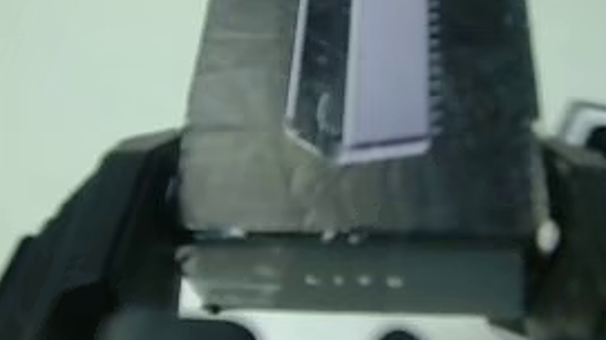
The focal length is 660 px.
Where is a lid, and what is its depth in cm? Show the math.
Position in the image: (365, 3)
Edges: (209, 12), (524, 12)
Size in the image = 524 - 209 = 315 px
Real size ≈ 5.4 cm
Distance from the camera = focal length · real size / size in the image = 660 · 5.4 / 315 = 11.3 cm
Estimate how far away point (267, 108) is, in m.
0.103
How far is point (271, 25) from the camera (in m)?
0.112
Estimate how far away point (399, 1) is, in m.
0.113
